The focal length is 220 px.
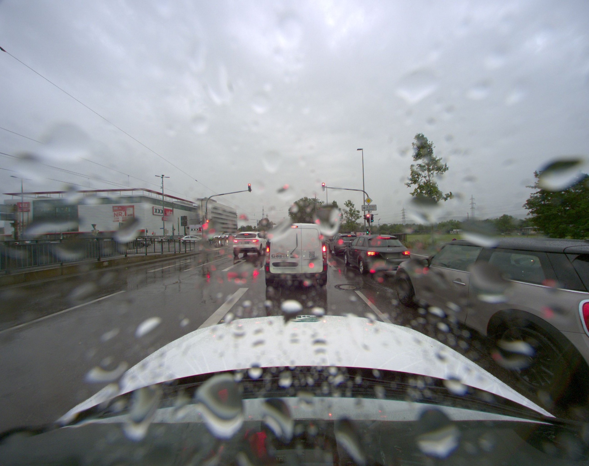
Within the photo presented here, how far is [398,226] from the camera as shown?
72.9 ft

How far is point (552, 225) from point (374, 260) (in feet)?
118

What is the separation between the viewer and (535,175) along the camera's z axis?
3046 cm

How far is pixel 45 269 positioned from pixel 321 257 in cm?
900

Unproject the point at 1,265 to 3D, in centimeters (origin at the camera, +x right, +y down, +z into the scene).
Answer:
(-844, 94, 626)

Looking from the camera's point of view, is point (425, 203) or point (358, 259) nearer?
point (358, 259)

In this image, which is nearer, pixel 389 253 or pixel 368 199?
pixel 389 253

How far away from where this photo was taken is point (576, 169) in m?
29.9

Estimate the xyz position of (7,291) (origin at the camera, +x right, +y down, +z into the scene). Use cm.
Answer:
(-776, 157, 588)

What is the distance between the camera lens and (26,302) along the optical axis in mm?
6624

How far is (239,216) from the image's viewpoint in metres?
14.4

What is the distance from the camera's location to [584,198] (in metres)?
30.4

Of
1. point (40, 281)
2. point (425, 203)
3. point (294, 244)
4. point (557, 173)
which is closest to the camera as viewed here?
point (294, 244)

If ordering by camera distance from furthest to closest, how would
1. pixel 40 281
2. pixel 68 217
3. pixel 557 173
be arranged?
pixel 557 173
pixel 68 217
pixel 40 281

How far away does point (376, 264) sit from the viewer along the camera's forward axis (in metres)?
7.26

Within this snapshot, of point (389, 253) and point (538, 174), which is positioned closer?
point (389, 253)

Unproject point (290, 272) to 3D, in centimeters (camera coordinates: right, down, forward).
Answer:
(-21, 107, 581)

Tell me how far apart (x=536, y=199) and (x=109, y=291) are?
45.6 meters

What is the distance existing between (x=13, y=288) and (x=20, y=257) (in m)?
1.18

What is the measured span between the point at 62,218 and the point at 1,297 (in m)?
19.1

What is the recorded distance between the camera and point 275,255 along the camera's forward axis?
234 inches

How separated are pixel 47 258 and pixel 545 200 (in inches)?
1879

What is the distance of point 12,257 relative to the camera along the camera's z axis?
6.43 m
